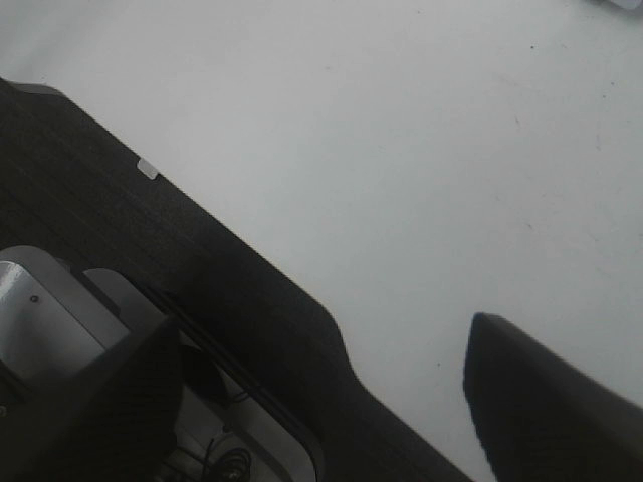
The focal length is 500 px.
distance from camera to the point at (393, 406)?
Roughly 34.4 cm
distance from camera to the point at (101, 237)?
Roughly 123.2 cm
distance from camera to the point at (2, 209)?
Roughly 128.4 cm
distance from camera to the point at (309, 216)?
Roughly 38.5 cm
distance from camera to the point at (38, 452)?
Roughly 6.5 cm
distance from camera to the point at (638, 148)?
Roughly 36.7 cm
